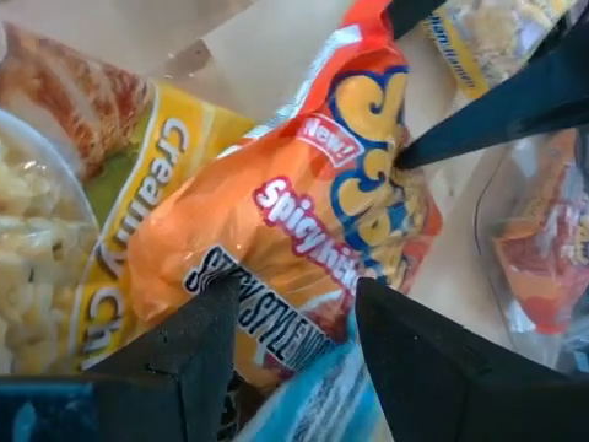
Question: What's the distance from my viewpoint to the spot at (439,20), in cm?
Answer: 23.9 cm

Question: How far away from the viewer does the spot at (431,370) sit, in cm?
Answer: 6.9 cm

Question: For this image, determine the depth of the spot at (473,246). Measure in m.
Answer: 0.285 m

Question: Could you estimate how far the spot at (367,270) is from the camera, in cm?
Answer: 12.3 cm

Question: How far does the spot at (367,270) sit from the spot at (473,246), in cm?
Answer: 19.0 cm

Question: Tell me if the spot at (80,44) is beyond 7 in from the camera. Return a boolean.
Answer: False

